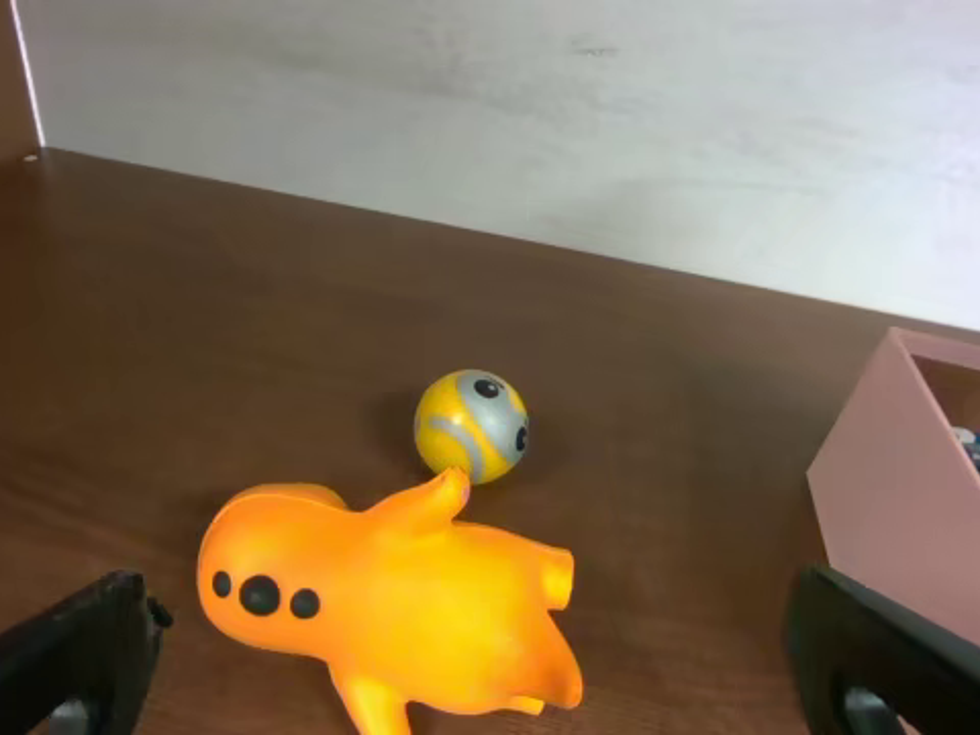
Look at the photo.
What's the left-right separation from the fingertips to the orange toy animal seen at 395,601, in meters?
0.026 meters to the left

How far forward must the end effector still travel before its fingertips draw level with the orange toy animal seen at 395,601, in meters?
approximately 0.088 meters

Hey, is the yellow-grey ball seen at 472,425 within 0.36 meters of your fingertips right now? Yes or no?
yes

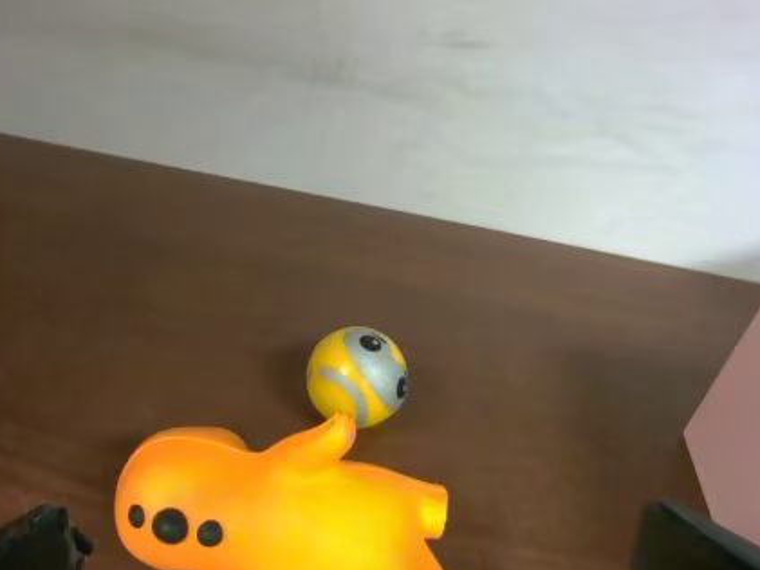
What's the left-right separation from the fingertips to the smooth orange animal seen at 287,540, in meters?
0.026 meters to the left

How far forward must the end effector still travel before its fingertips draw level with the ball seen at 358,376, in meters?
approximately 0.193 meters

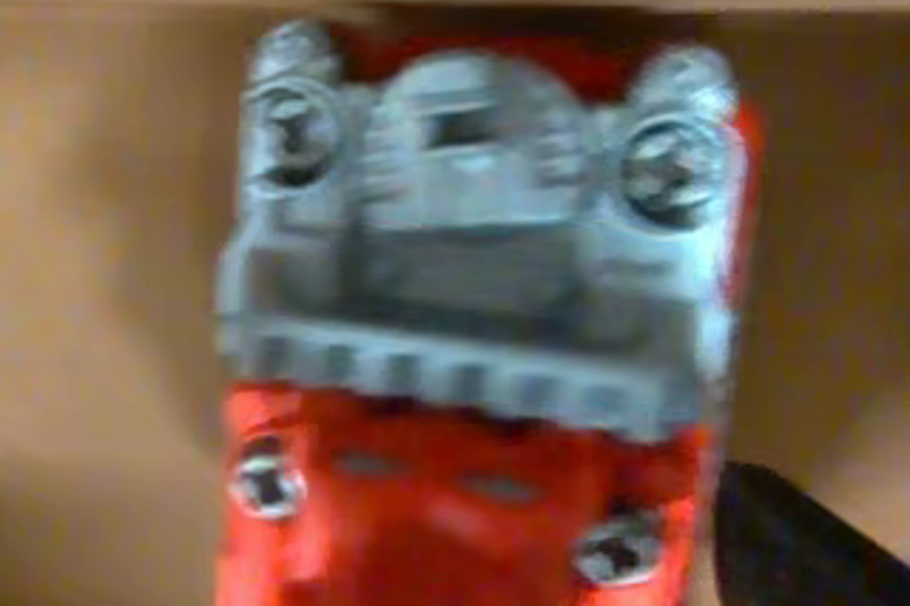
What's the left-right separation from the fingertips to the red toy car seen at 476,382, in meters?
0.017 meters to the right

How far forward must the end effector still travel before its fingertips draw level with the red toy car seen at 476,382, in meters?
approximately 0.012 meters

